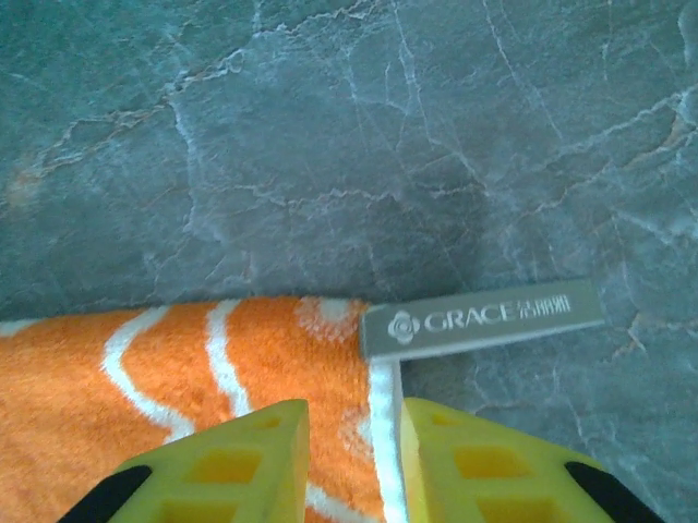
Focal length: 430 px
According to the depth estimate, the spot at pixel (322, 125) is 122 mm from the camera.
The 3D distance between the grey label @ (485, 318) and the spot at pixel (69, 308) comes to 135 mm.
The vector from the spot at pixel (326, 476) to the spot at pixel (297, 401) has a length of 50 mm.
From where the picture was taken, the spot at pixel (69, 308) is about 143 mm away.
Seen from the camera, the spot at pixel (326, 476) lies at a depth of 124 mm.
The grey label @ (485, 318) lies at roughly 116 mm from the camera.
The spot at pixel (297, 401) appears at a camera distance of 88 mm.
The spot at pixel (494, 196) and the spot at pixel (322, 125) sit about 52 mm from each other.
